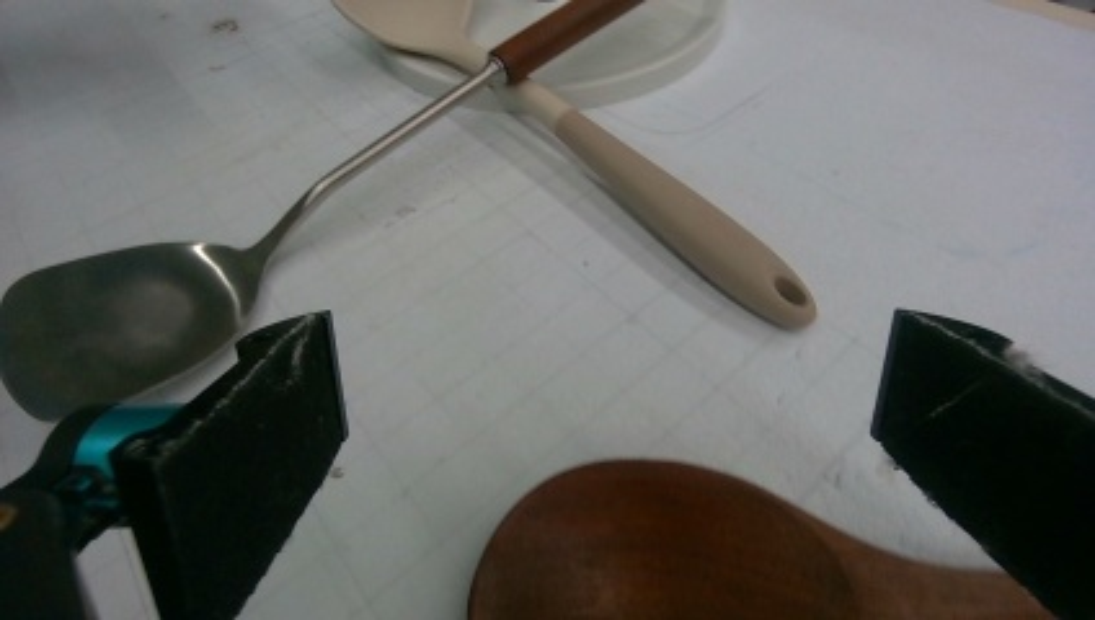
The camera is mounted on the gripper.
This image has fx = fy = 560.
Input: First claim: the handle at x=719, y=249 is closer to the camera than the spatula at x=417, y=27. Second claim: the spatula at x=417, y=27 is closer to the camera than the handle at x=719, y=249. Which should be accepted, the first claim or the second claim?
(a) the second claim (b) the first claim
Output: b
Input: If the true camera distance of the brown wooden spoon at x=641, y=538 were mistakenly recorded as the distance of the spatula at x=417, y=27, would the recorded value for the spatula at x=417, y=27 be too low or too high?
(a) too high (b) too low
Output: b
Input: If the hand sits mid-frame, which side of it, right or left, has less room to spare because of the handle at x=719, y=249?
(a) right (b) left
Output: a
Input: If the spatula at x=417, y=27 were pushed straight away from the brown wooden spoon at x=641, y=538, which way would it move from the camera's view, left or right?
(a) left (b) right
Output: a
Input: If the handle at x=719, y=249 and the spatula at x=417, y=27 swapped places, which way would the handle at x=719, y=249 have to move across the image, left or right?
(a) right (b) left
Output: b
